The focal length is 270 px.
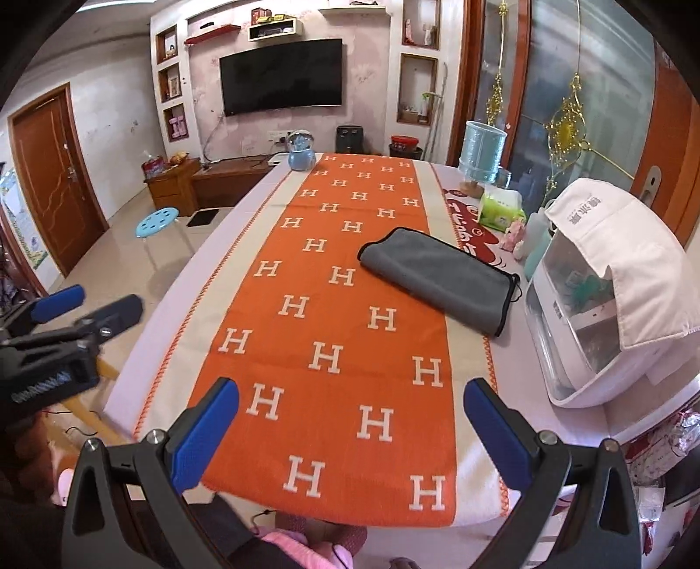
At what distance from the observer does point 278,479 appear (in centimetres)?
26.1

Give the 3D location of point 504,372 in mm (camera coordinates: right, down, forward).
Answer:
(241, 113, 363)

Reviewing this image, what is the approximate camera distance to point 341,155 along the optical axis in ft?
3.316

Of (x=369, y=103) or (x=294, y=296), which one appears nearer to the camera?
(x=294, y=296)

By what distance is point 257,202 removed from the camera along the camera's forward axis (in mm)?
712

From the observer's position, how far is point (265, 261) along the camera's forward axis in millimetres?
530

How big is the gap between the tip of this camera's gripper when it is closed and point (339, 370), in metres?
0.248

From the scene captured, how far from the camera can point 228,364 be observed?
0.366 meters

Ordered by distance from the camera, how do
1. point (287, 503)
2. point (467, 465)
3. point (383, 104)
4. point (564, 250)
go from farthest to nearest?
point (383, 104), point (564, 250), point (467, 465), point (287, 503)

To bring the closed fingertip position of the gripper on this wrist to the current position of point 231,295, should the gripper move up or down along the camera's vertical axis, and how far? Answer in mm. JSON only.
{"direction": "up", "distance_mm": 47}

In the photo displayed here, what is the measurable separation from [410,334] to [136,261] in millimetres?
2384

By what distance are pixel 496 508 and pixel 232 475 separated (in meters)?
0.338

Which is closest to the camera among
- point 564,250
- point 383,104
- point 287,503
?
point 287,503

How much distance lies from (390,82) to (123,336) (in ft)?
8.710

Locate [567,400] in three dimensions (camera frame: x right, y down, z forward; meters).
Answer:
(0.310, 0.142, 0.271)

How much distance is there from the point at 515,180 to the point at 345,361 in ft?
3.021

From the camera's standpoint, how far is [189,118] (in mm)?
1795

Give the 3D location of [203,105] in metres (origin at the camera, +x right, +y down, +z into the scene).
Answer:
(-1.421, -1.876, 1.760)

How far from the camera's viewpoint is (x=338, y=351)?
0.391 m

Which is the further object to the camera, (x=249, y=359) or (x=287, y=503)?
(x=249, y=359)

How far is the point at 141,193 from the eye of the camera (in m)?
2.718

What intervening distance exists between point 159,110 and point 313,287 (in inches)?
115.08

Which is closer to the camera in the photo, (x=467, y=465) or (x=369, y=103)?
(x=467, y=465)

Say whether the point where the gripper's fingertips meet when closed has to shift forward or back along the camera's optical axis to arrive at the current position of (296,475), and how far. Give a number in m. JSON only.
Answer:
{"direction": "forward", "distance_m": 0.138}

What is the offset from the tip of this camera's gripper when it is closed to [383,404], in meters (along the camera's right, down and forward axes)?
(0.042, 0.100, 0.205)

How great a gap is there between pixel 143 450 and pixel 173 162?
2831 mm

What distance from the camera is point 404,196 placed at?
29.18 inches
